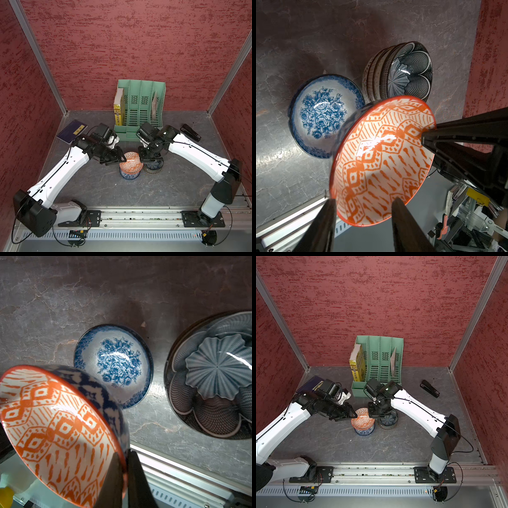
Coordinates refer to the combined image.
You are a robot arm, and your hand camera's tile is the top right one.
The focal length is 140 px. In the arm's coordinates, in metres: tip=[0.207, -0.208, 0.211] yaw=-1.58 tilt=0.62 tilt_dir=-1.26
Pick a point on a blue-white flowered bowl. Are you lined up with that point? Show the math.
Blue-white flowered bowl: pixel (320, 113)
Going straight down, the gripper lands at: (338, 173)
Offset right in the image ~ 0.031 m (measured in the arm's xy plane; from this camera angle, the point appears left of the landing spot)
Offset up in the image ~ 0.024 m
Image right, in the arm's axes = (cos(yaw), sin(yaw)) = (cos(-1.58), sin(-1.58)) = (-0.009, -1.000)
Image up, in the arm's axes = (-sin(yaw), cos(yaw)) = (1.000, -0.009)
Move = offset right * image right + offset up * image up = 0.031 * (-0.009, -1.000) + 0.024 * (1.000, -0.009) = (0.024, -0.031) m
New position = tip + move = (0.207, -0.208) + (0.024, -0.031) = (0.231, -0.239) m
Length of the move = sqrt(0.024**2 + (-0.031)**2) = 0.039 m
Lined up (within 0.02 m)? 0.039 >= 0.02, so no
